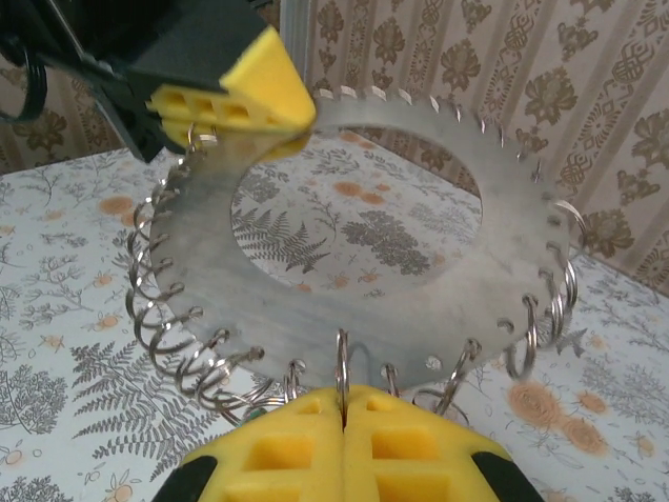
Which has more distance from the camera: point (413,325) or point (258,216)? point (258,216)
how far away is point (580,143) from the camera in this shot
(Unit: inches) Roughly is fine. 21
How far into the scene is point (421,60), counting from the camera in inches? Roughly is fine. 26
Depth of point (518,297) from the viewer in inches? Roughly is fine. 5
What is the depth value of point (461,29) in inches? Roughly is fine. 23
